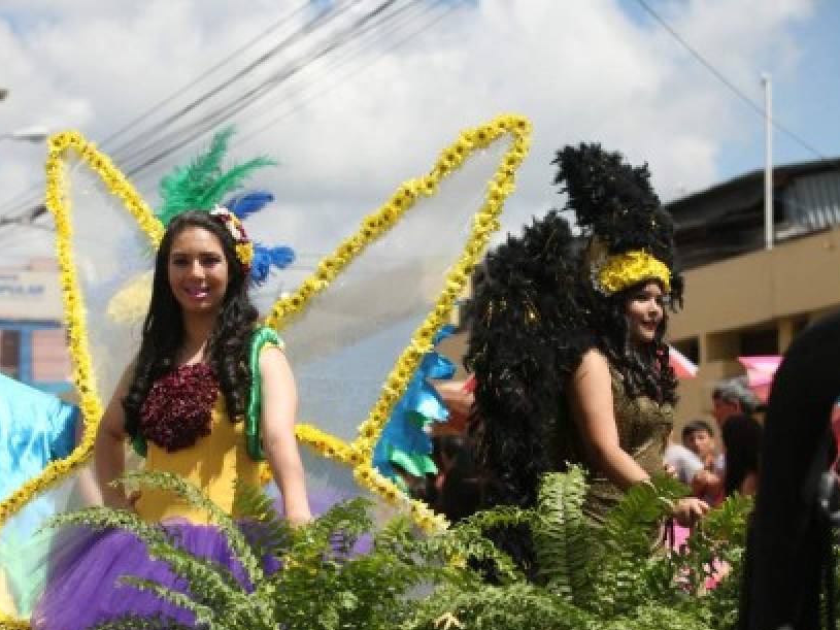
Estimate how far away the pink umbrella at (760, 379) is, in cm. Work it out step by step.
Opposite edges: (762, 355), (762, 402)
Physical span ≈ 28.9 cm
Span in pixels = 402 - 355 = 47 px
Focal length ≈ 1760 px
Depth = focal length · physical span / span in pixels = 1760 · 28.9 / 47 = 1082.2 cm
